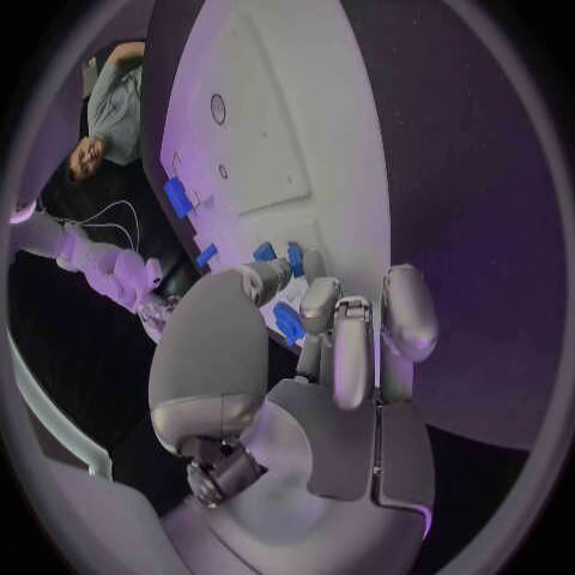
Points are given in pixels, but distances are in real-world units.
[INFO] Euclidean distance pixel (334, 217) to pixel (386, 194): 0.04 metres
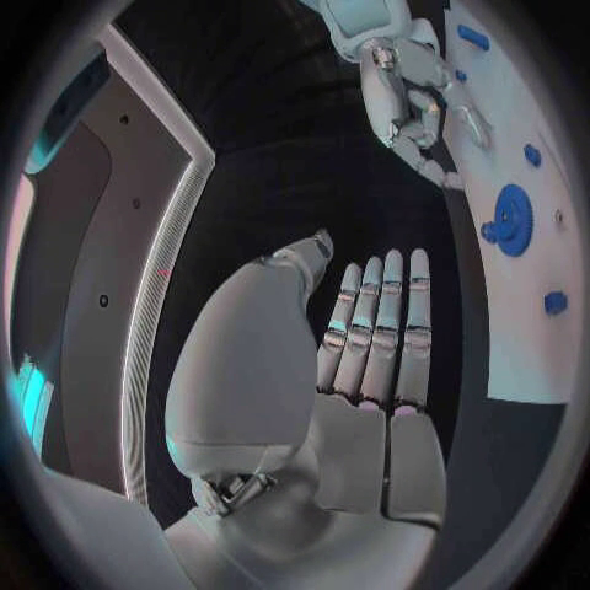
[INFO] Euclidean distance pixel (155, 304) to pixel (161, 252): 0.33 metres
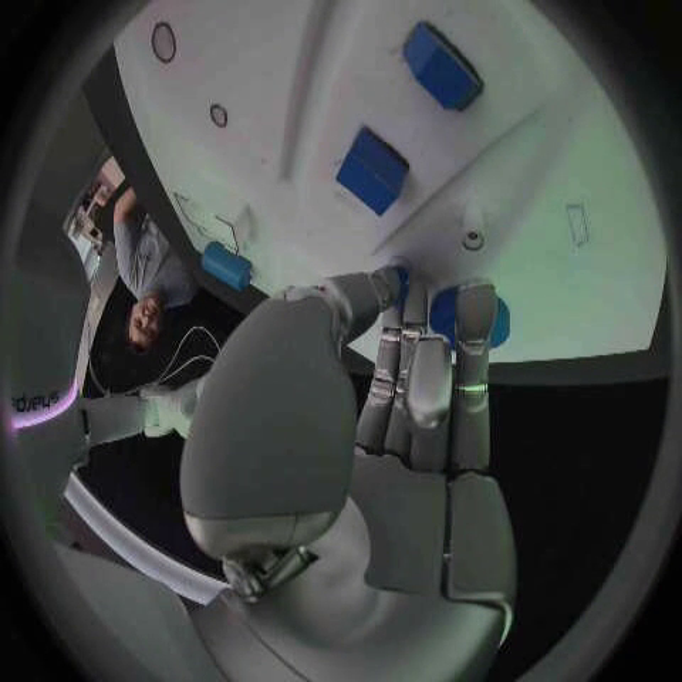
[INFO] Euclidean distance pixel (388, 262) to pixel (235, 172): 0.12 metres
